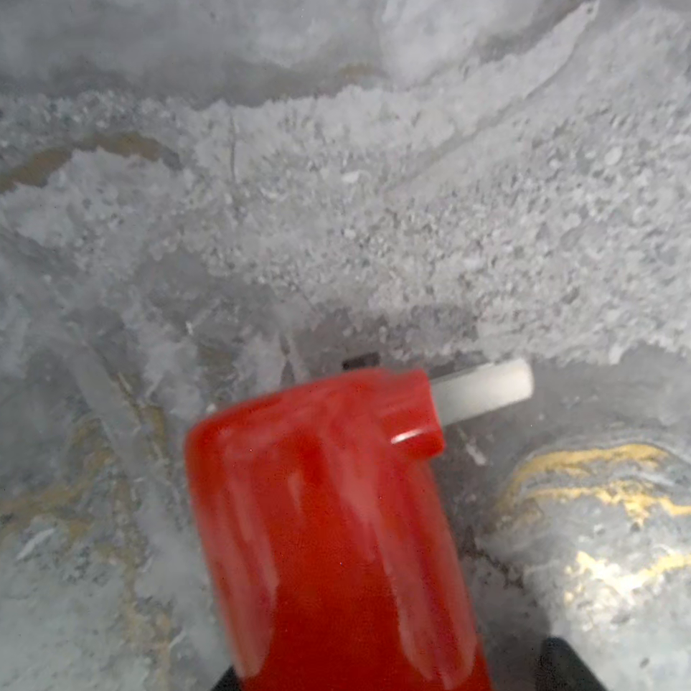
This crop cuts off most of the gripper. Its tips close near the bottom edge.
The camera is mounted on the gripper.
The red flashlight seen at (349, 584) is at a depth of 0.061m.
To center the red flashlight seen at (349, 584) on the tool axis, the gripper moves 0.008m to the left and 0.040m up.
